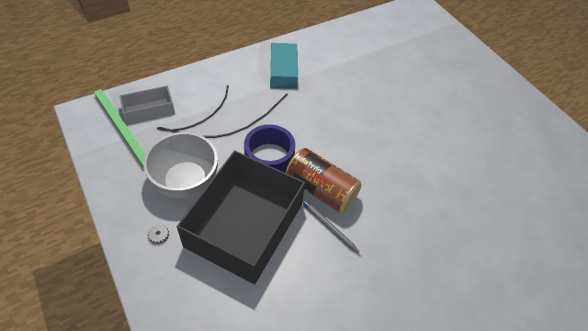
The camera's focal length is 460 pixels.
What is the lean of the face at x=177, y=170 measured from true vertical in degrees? 89°.
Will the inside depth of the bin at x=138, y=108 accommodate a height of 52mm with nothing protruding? No.
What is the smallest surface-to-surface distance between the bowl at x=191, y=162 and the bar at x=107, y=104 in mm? 19mm.
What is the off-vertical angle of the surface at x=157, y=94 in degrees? 1°.
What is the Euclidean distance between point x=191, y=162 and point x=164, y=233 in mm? 150mm.
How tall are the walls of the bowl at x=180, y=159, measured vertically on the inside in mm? 55mm.
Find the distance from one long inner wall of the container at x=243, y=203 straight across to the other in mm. 131mm.
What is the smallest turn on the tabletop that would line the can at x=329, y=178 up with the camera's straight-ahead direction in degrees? 58°.
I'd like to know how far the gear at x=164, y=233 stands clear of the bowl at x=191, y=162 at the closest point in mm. 48mm.
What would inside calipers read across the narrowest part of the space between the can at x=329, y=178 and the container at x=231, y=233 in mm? 13mm.
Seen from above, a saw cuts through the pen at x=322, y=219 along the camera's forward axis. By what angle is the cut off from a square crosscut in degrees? 46°.
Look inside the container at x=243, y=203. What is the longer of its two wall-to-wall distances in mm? 163mm.
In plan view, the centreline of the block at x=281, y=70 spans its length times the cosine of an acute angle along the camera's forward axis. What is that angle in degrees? 5°.
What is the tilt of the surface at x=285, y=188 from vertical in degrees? 0°.
